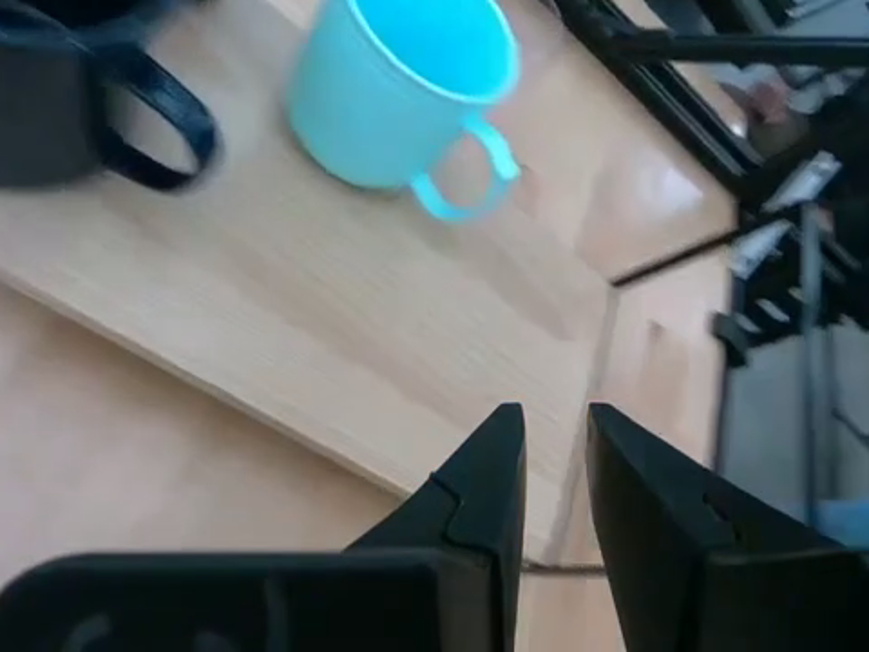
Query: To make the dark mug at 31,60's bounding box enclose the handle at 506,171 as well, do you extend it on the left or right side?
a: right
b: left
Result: a
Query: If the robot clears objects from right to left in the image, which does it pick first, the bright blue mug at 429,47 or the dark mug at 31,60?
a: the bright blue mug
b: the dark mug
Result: a
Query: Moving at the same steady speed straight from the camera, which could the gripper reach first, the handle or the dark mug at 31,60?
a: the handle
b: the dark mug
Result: b
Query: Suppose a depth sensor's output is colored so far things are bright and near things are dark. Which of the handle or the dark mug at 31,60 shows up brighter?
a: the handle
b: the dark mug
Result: a
